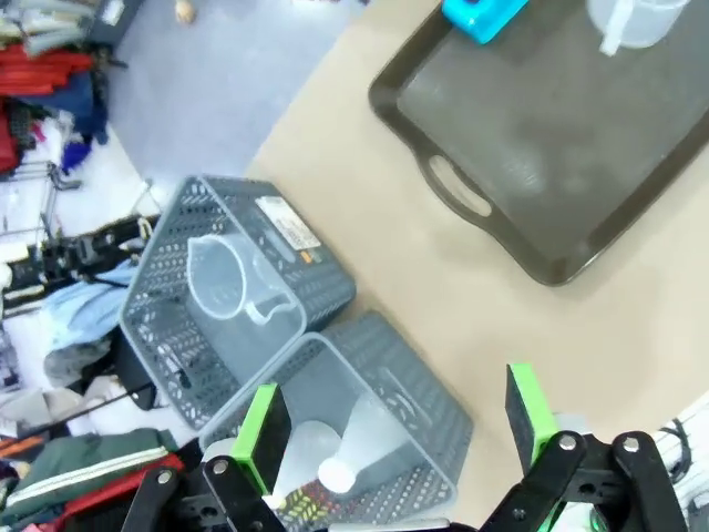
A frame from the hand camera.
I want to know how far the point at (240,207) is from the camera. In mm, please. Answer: 421
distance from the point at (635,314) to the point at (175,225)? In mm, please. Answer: 538
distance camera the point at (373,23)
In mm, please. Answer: 409
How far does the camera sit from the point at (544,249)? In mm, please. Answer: 376
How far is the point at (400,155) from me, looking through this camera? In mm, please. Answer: 432
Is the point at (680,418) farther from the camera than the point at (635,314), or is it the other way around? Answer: point at (680,418)
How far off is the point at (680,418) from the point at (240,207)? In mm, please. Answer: 678
